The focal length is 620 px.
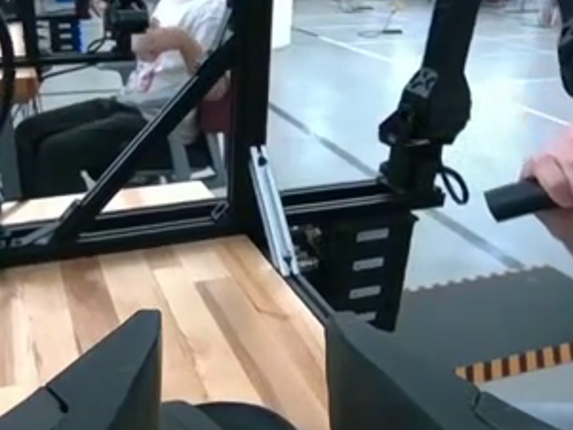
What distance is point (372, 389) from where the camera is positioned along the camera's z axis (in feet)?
0.276

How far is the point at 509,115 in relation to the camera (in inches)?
176.30

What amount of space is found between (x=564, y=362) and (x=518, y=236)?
0.872 m

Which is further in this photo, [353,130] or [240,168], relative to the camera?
[353,130]

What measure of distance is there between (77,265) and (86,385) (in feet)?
2.097

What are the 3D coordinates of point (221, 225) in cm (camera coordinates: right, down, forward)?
(-8.2, 1.3, 75.9)

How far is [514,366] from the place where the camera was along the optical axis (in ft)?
6.807

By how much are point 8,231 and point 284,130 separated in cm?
314.9

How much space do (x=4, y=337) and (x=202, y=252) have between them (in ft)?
0.828

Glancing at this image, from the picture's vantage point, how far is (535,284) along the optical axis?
2507mm

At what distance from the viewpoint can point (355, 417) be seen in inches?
3.56

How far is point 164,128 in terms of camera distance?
0.678 metres

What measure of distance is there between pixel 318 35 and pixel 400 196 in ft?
16.847

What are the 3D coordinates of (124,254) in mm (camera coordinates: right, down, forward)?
(-190, 46, 704)

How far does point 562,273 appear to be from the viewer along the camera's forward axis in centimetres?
260.5

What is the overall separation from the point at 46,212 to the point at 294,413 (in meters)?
0.447

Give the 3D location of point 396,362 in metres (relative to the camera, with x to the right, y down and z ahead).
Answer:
(0.015, 0.020, 0.086)

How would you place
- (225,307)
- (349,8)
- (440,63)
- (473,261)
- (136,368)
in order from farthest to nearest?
(349,8), (473,261), (440,63), (225,307), (136,368)

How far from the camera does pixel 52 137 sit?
77.93 inches

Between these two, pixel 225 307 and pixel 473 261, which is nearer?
pixel 225 307

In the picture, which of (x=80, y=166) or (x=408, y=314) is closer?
(x=80, y=166)

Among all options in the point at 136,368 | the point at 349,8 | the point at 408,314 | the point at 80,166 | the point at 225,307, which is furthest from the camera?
the point at 349,8

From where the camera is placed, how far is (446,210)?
3143 millimetres
